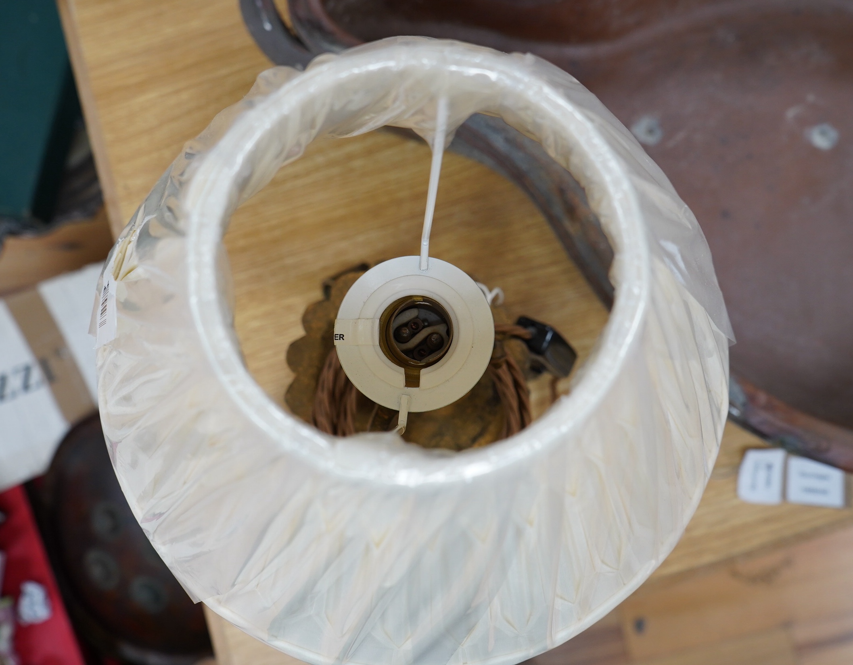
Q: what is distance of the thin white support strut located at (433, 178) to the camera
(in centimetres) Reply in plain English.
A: 27.9 cm.
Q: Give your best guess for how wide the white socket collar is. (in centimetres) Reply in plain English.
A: roughly 5.8 cm
